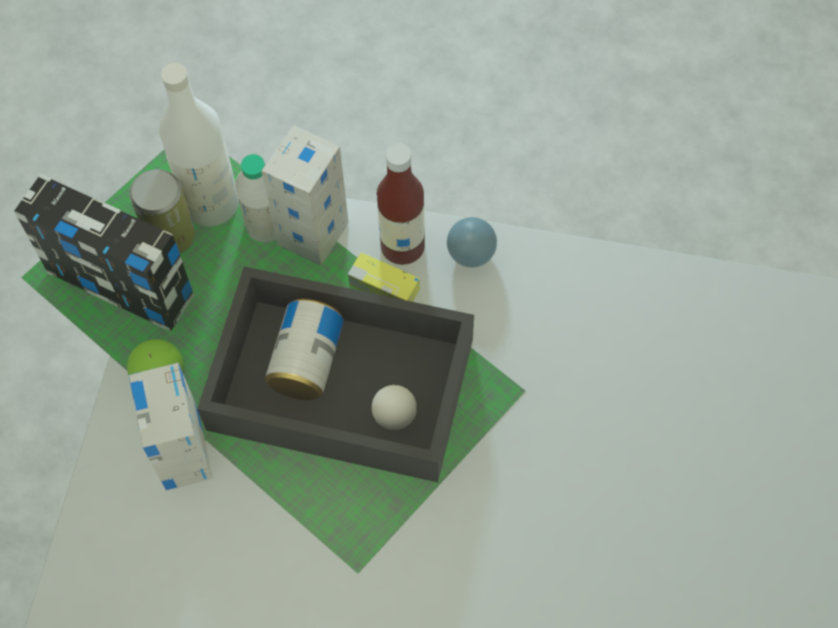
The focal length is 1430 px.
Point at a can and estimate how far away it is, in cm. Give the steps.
Location: (163, 205)
Edges: (141, 219), (186, 204)
Size in pixels = √((186 − 141)² + (219 − 204)²) = 47 px
True size ≈ 6.0 cm
Distance = focal length × true size ÷ size in pixels = 1430 × 6.0 ÷ 47 = 182.6 cm
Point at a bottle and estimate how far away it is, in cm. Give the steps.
Location: (401, 208)
Edges: (377, 204), (423, 203)
Size in pixels = √((423 − 377)² + (204 − 203)²) = 46 px
True size ≈ 5.8 cm
Distance = focal length × true size ÷ size in pixels = 1430 × 5.8 ÷ 46 = 180.3 cm
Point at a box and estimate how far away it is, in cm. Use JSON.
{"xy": [170, 426], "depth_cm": 163.4}
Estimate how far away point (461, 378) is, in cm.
178.6
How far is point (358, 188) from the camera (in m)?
2.886
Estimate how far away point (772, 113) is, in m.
2.950
